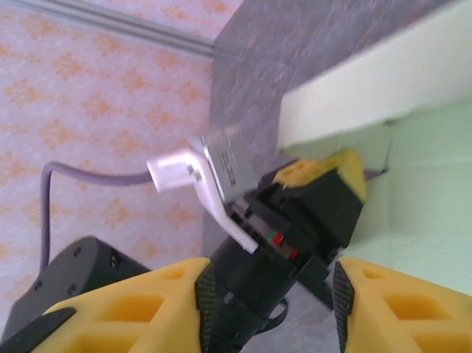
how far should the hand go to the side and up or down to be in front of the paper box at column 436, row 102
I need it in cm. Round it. right: 6cm / up: 4cm
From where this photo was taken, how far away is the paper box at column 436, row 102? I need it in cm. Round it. about 12cm
